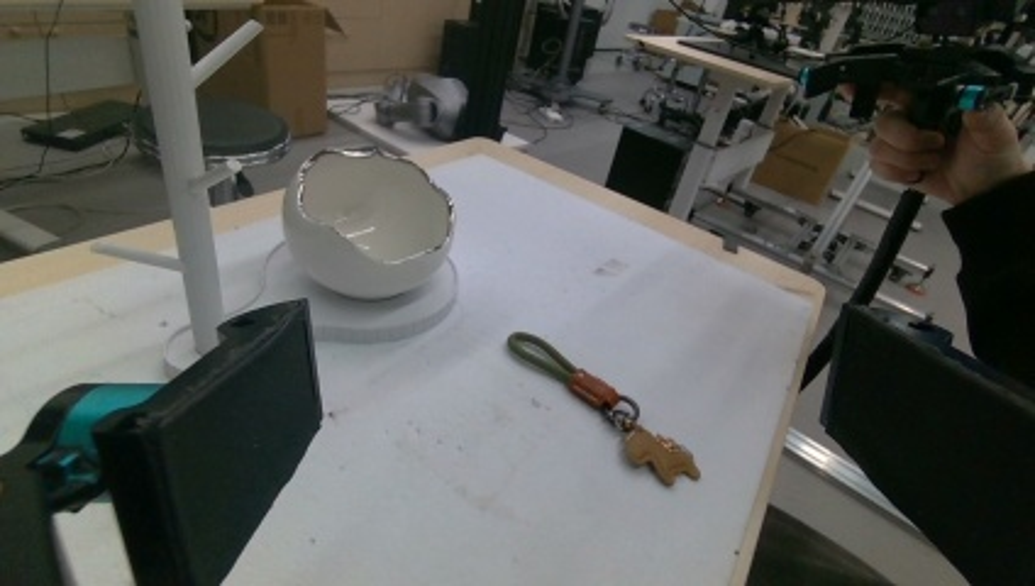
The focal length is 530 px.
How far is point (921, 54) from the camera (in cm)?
40.6
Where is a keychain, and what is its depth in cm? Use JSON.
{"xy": [652, 450], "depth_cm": 37.5}
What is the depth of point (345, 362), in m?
0.397
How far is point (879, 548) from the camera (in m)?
1.220
